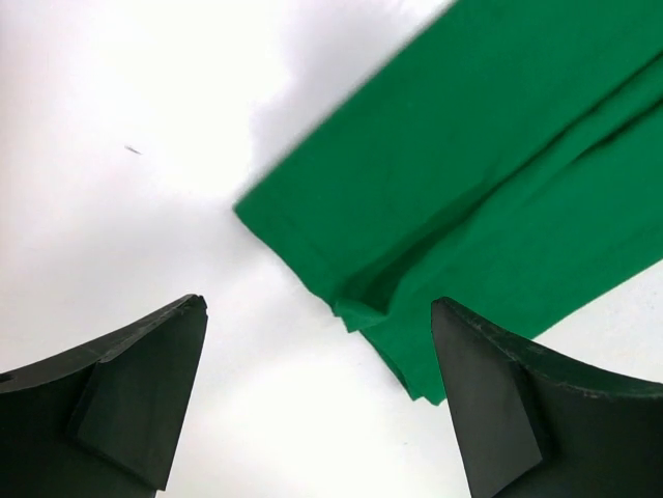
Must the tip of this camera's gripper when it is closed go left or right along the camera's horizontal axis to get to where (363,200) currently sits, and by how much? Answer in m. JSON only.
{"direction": "right", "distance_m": 0.023}

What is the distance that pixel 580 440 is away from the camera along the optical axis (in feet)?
0.197

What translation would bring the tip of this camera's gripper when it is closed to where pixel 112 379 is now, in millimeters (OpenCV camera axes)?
(-42, 11, -63)

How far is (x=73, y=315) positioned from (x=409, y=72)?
258 mm

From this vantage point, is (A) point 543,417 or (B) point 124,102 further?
(B) point 124,102

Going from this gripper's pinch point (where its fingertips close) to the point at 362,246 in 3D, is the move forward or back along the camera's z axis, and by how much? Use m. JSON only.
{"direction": "forward", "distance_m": 0.101}

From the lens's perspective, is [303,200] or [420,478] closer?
[303,200]

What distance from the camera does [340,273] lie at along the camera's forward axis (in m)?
0.256

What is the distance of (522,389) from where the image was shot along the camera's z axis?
0.078 m

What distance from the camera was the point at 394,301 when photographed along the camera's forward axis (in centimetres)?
24.3

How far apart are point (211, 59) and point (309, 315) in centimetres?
16.3

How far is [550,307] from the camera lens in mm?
276

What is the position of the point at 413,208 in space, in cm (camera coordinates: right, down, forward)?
(4.7, -2.8, 24.2)

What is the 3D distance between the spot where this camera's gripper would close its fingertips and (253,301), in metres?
0.127

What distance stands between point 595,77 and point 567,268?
0.379 feet

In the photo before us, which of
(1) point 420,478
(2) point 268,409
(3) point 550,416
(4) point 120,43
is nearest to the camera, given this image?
(3) point 550,416

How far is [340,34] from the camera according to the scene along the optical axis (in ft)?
0.673

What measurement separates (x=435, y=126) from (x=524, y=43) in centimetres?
6.0

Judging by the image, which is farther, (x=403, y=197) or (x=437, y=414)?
(x=437, y=414)

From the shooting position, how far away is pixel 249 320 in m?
0.273

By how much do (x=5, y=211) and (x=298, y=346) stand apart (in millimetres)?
196

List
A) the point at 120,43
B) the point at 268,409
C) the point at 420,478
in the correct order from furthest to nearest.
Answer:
the point at 420,478, the point at 268,409, the point at 120,43

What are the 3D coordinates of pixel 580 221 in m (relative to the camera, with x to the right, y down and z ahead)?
(0.153, -0.021, 0.250)

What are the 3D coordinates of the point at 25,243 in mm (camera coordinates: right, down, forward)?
(-188, -7, 243)

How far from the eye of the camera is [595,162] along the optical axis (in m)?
0.235

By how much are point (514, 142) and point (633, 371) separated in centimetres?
21.6

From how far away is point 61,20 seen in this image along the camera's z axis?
197 millimetres
